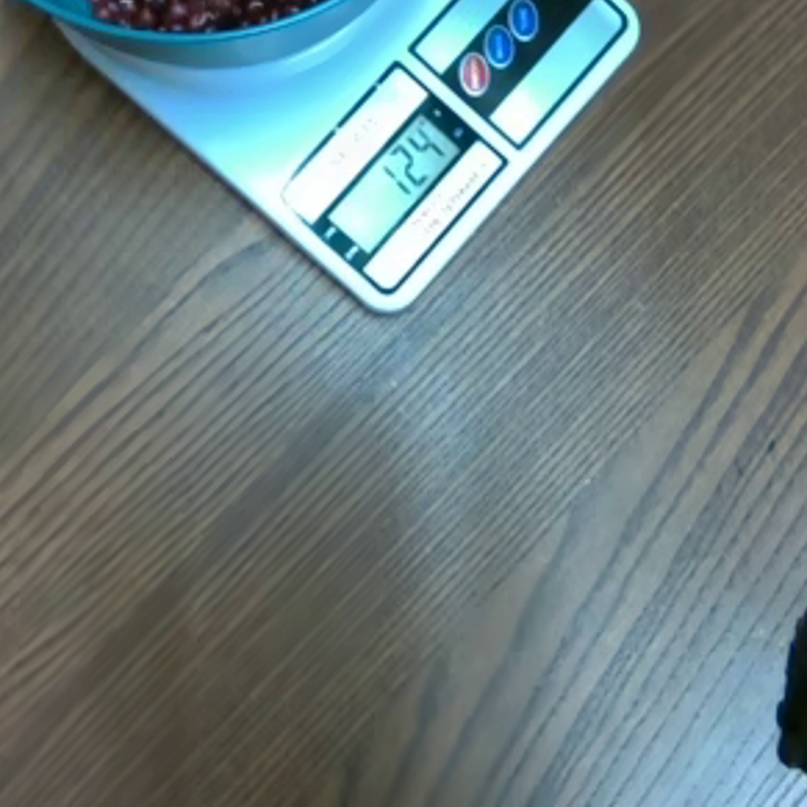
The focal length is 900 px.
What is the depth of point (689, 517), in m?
0.334
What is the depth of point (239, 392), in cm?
33.4
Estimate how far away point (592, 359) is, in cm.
34.0
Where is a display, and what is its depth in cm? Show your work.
Pixel: (409, 167)
Edges: (347, 237), (440, 130)
Apparent size = sqrt((440 - 347)^2 + (237 - 130)^2) = 142 px
Real size: about 5.2 cm
Depth = focal length * real size / apparent size = 900 * 5.2 / 142 = 33.0 cm
